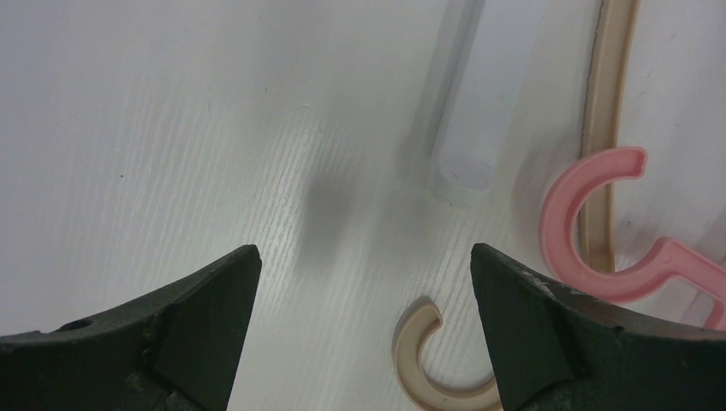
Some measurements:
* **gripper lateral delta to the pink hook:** 156 mm to the right
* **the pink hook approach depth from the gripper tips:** 15 mm
